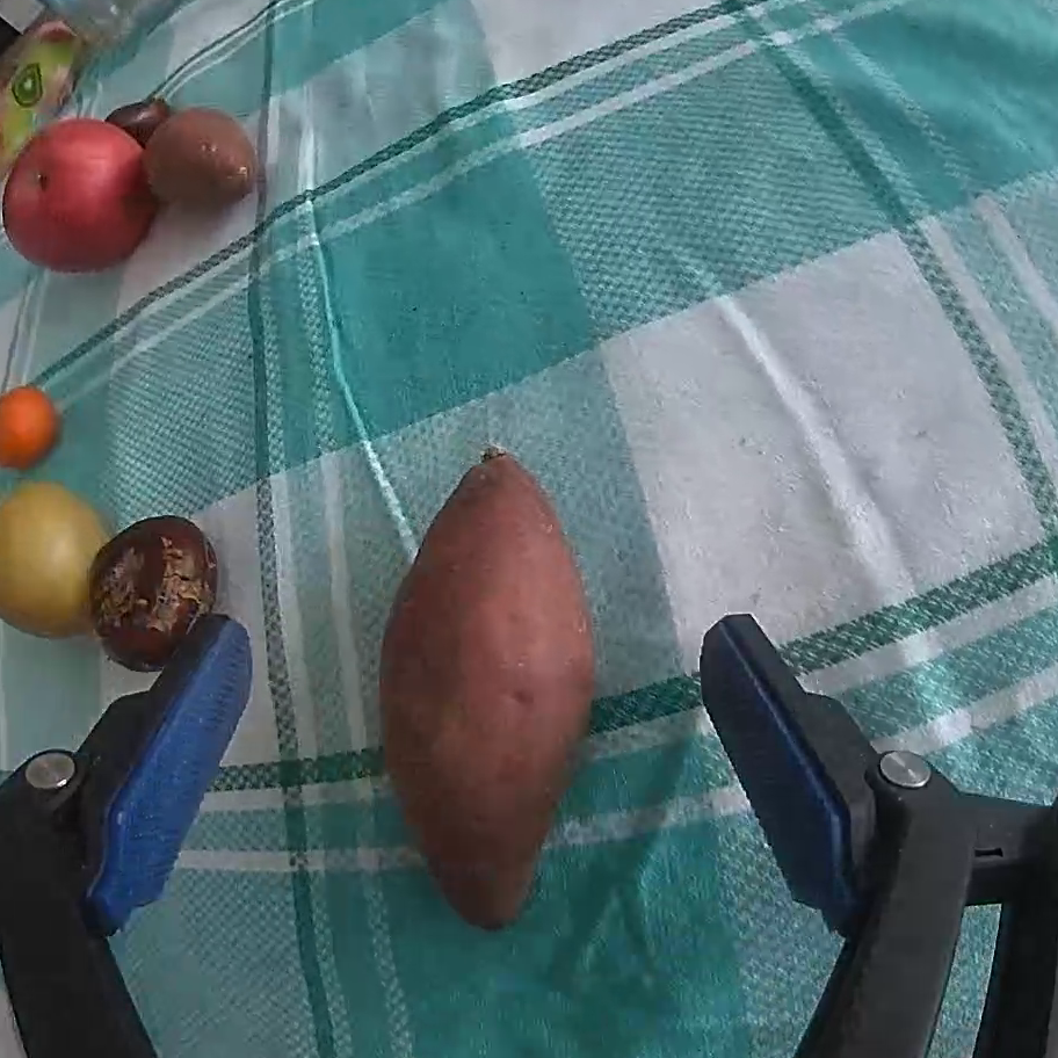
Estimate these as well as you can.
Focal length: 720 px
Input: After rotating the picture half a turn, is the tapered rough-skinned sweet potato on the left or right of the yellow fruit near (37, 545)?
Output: left
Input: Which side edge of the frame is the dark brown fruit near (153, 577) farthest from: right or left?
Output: right
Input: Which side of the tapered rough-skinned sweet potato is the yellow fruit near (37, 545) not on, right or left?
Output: right
